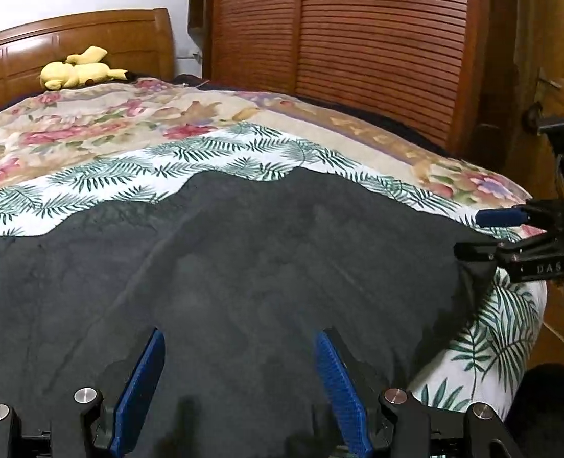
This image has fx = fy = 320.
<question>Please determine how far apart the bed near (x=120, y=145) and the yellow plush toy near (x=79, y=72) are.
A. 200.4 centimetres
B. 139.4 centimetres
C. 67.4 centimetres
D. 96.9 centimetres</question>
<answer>D. 96.9 centimetres</answer>
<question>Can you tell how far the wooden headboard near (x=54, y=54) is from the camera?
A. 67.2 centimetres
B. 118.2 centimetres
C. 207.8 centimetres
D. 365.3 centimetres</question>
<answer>B. 118.2 centimetres</answer>
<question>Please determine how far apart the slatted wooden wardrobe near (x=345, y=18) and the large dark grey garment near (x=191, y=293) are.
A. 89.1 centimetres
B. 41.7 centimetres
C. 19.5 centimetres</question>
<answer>A. 89.1 centimetres</answer>
